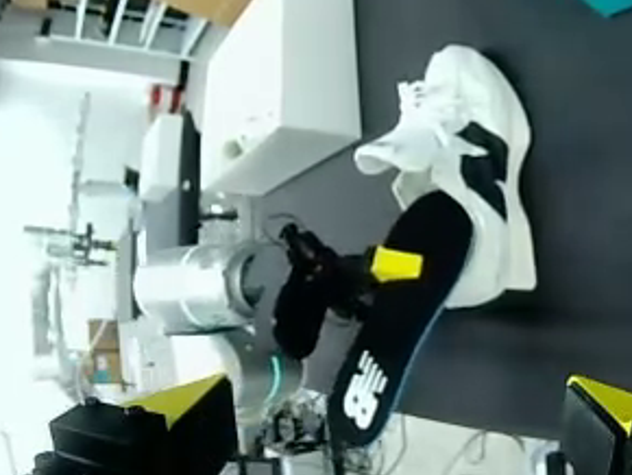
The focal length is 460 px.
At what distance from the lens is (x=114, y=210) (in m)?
4.271

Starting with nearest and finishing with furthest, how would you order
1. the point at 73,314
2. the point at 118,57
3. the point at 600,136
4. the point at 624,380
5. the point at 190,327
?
the point at 624,380, the point at 600,136, the point at 190,327, the point at 73,314, the point at 118,57

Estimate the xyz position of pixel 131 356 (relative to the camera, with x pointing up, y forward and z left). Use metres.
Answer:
(-1.028, 3.751, 1.648)

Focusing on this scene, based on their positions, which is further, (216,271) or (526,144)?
(216,271)

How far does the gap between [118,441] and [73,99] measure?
5.313 meters

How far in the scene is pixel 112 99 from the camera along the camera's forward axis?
4631 mm

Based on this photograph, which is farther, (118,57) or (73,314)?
(118,57)

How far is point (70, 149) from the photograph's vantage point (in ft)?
14.213

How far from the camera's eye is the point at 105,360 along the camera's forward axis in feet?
12.647

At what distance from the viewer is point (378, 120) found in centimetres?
66.0

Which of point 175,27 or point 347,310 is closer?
point 347,310

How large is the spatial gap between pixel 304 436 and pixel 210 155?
1662 mm

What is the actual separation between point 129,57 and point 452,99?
16.968ft

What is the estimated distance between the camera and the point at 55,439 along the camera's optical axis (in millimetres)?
72

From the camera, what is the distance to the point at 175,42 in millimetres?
4764

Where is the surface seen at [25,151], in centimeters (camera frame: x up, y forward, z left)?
(84.4, 411.0, 311.5)

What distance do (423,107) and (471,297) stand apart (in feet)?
0.644

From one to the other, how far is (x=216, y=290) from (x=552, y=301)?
0.345m

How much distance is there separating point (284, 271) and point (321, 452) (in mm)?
1828

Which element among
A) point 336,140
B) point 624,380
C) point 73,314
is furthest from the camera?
point 73,314

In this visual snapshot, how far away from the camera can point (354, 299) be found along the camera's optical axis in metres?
0.460

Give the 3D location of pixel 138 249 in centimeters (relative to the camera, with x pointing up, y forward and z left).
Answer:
(-7.6, 262.3, 106.9)

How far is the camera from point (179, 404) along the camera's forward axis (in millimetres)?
93
